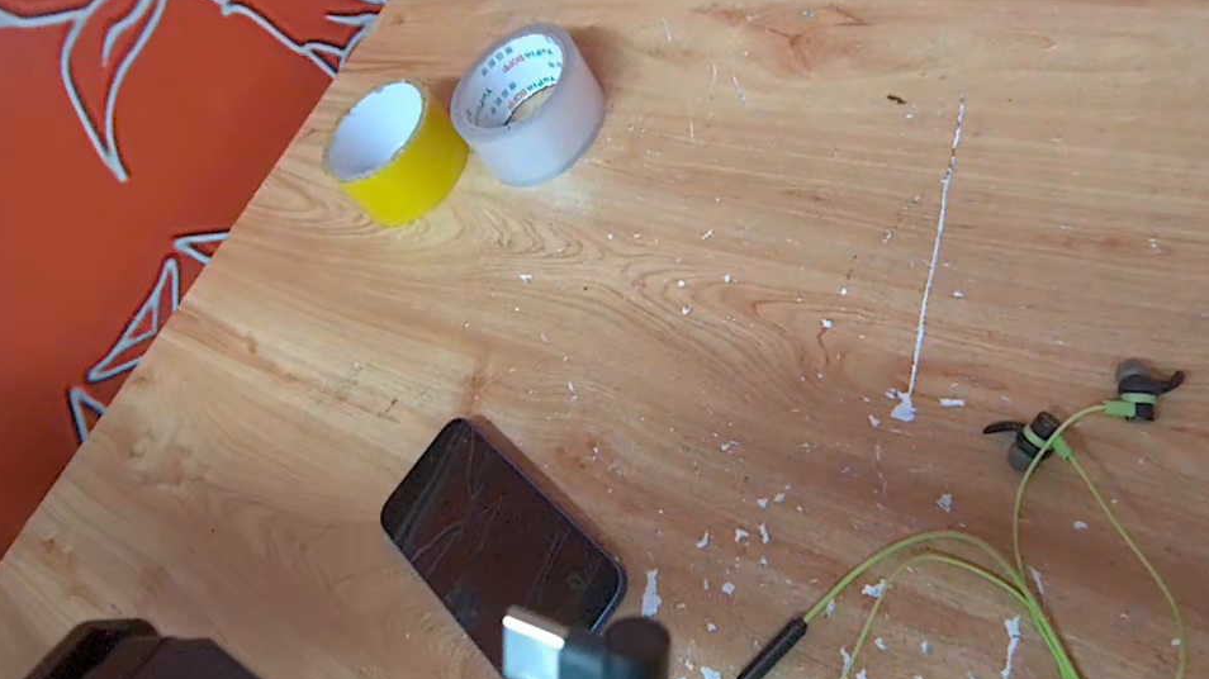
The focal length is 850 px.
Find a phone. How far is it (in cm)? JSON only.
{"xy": [499, 550], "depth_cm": 42.8}
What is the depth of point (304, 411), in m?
0.55
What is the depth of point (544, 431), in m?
0.47
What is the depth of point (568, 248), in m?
0.53
